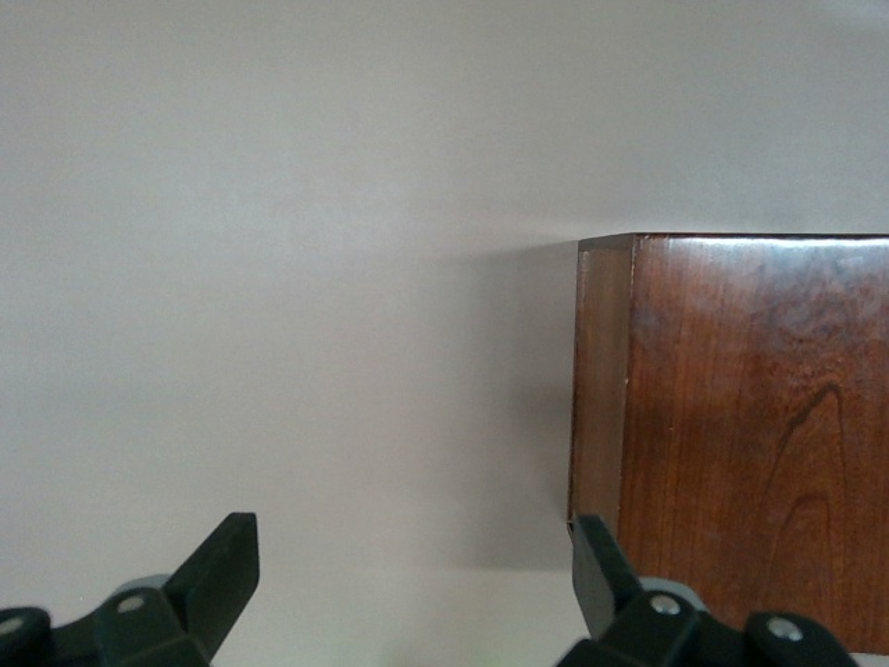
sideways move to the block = 230 millimeters to the right
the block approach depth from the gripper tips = 253 millimeters
